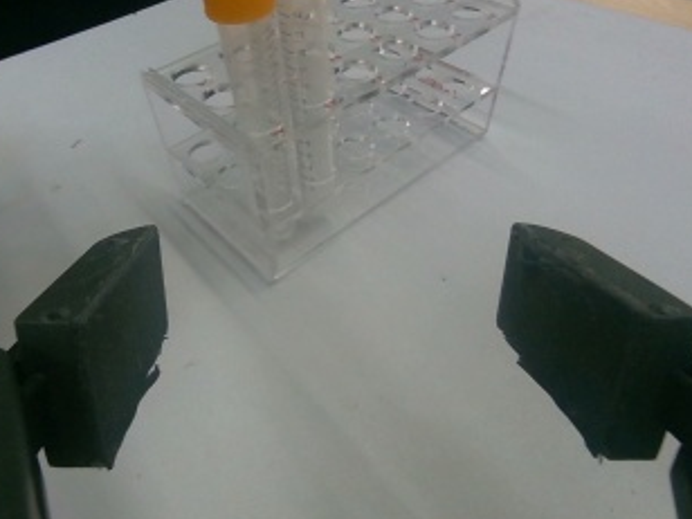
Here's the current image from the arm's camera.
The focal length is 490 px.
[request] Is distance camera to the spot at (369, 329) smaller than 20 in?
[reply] Yes.
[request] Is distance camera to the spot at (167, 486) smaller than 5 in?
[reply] No.
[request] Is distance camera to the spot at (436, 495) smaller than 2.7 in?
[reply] No.
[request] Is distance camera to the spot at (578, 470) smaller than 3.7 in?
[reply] No.
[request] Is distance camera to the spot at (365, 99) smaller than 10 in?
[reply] Yes.
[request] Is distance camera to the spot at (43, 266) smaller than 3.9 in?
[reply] No.
